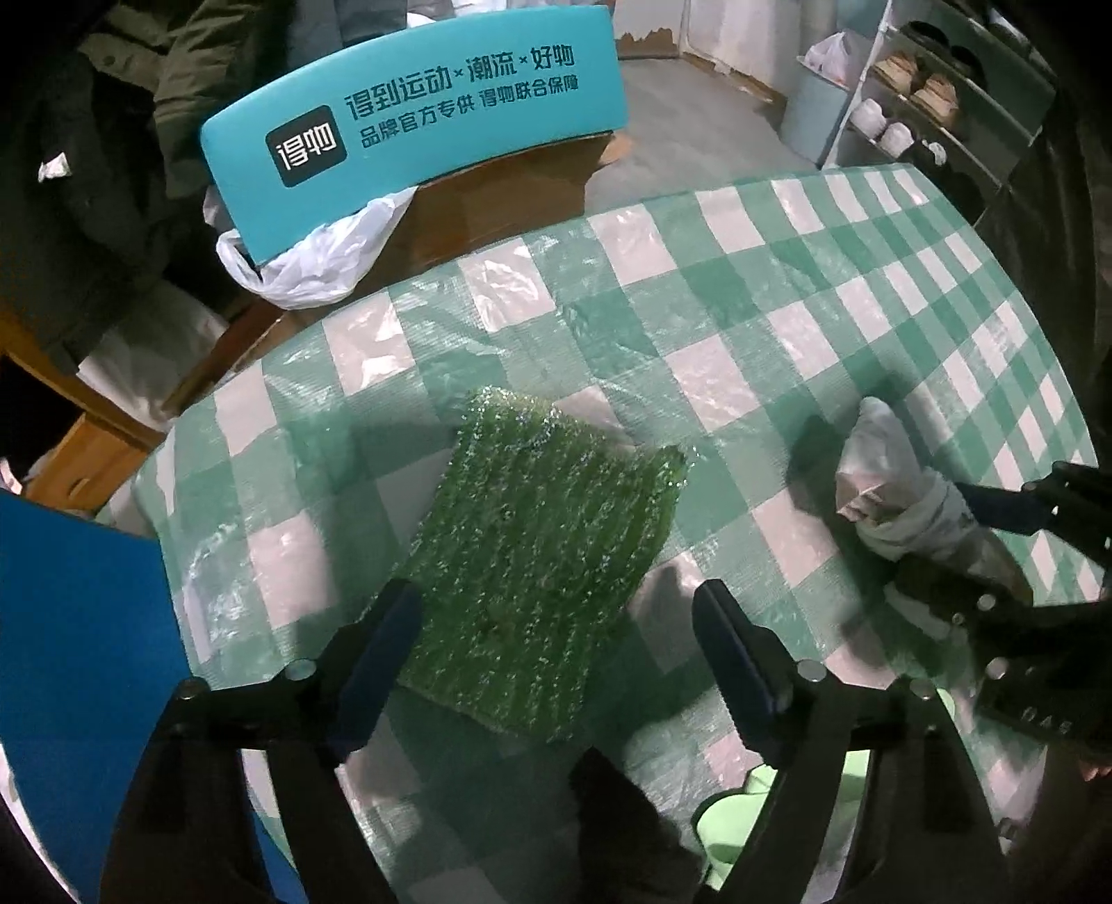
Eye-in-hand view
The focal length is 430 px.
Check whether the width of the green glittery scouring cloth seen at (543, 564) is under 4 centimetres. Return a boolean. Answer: false
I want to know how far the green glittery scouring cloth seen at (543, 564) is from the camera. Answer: 132 millimetres
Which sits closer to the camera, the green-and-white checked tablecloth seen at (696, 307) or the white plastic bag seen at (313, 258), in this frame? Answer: the green-and-white checked tablecloth
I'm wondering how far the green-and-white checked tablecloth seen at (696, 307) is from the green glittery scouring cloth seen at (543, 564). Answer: 122 millimetres
